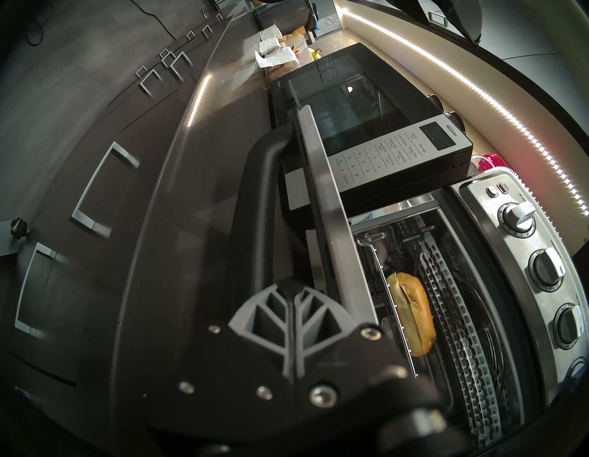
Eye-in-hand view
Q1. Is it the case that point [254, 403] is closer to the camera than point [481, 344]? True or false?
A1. true

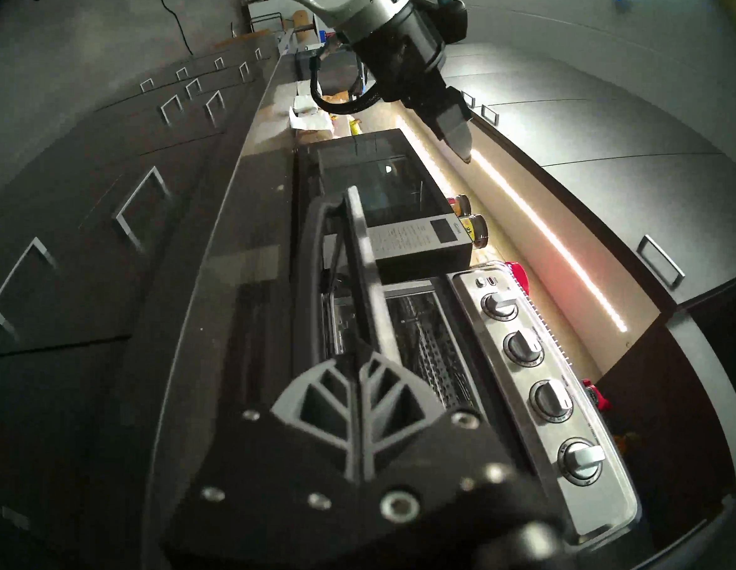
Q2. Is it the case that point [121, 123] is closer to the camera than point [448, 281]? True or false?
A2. false

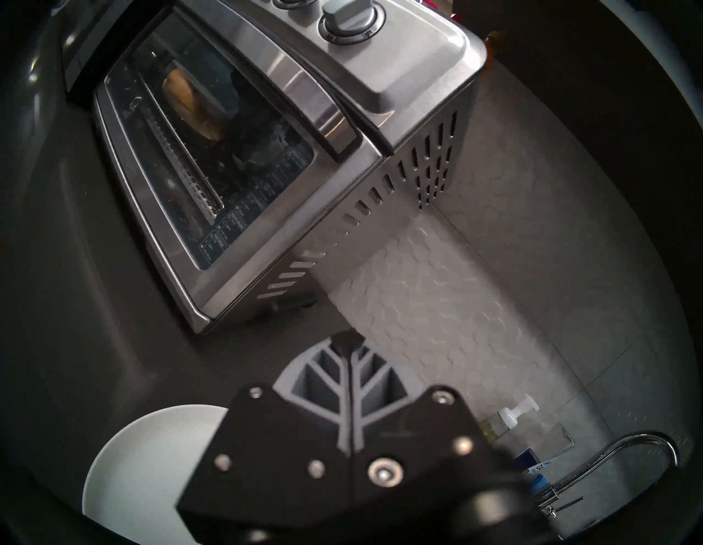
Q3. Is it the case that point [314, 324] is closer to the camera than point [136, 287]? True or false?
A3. false

